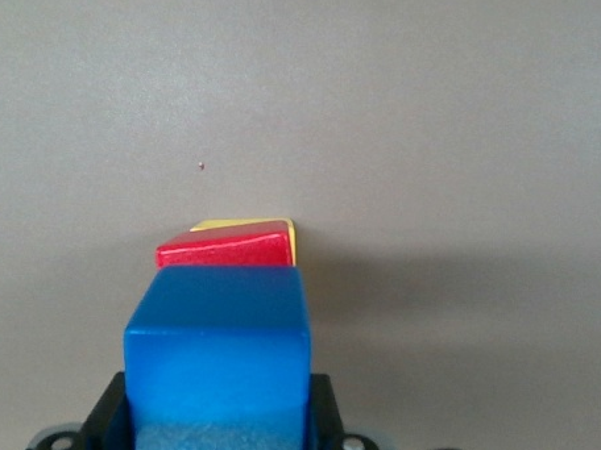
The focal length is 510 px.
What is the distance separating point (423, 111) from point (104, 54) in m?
0.175

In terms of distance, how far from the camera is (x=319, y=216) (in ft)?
0.919

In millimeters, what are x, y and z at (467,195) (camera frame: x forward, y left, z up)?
(283, -89, 16)

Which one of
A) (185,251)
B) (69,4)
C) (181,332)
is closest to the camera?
(181,332)

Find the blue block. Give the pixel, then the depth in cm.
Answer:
[218,375], 12.8 cm

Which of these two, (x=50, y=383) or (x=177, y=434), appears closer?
(x=177, y=434)

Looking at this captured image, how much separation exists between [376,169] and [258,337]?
17.1 cm

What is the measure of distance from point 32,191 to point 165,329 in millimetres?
192

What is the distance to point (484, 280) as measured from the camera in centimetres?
28.7

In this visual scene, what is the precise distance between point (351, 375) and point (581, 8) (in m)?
0.232

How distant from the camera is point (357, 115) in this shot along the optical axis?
0.906 feet

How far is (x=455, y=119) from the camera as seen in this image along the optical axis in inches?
10.97

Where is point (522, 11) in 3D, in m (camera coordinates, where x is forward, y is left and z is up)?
(0.275, -0.116, 0.113)

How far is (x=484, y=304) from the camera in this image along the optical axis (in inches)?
11.34

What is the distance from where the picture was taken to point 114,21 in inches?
10.46

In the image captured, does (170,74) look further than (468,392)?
No

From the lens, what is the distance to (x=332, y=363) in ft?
0.943

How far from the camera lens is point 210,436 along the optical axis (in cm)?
13.2
